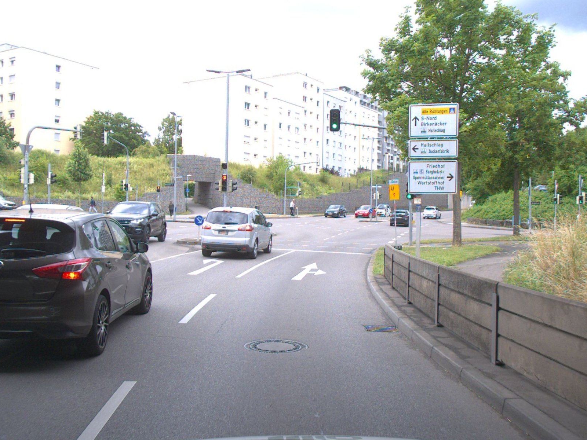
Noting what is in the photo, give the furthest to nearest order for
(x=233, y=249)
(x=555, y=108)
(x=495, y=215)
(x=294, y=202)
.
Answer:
1. (x=294, y=202)
2. (x=495, y=215)
3. (x=555, y=108)
4. (x=233, y=249)

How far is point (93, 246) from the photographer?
6509 mm

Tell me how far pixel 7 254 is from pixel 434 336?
16.4 feet

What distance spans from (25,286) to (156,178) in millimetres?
63380

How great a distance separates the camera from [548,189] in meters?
59.6

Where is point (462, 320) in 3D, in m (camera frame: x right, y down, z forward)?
(2.04, 1.16, 7.20)

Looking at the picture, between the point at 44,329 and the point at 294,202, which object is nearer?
the point at 44,329

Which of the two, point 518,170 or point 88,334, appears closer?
point 88,334

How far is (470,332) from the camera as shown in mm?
6923

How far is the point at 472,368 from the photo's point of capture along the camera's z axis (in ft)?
19.3

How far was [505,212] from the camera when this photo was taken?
58.7 metres

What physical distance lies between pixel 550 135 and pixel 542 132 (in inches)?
56.4

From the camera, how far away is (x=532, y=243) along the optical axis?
13274 mm

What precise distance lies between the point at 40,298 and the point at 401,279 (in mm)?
7367

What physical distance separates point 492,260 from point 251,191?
2098 inches

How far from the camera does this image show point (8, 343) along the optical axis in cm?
554

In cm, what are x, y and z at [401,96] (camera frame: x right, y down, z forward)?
(399, -434, 2197)

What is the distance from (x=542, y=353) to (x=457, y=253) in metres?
15.8

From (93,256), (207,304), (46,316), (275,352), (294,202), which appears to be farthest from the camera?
(294,202)

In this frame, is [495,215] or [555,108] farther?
[495,215]

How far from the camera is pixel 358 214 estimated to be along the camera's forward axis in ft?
233

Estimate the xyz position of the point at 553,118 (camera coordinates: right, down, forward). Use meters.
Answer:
(15.10, -5.64, 34.67)

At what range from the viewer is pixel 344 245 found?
95.0 ft
